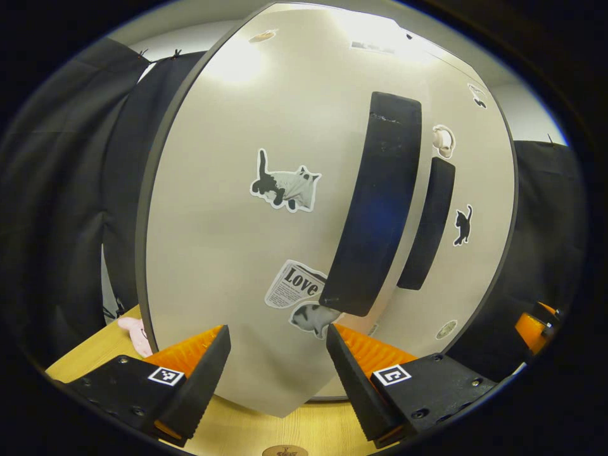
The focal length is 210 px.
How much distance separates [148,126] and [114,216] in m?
0.437

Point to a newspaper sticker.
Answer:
(295,285)

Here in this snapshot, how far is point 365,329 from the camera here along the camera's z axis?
0.125 metres

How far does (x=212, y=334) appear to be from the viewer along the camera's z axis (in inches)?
4.48

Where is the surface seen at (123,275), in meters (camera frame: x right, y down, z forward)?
(-0.745, 0.228, 0.570)

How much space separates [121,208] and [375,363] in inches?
34.91

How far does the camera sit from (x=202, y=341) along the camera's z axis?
10.2 centimetres

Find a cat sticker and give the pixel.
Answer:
(284, 189)

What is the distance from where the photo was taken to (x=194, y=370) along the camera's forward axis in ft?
0.216

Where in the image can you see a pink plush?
(134, 332)

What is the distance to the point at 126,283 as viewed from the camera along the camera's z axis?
1.905ft

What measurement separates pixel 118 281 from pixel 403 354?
3.204 feet

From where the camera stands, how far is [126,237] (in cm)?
57.0

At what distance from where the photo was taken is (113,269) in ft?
1.780

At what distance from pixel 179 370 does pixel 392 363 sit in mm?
111

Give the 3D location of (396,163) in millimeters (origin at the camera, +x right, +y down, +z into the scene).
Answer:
(53, -41, 101)

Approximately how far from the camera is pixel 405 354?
0.084 m
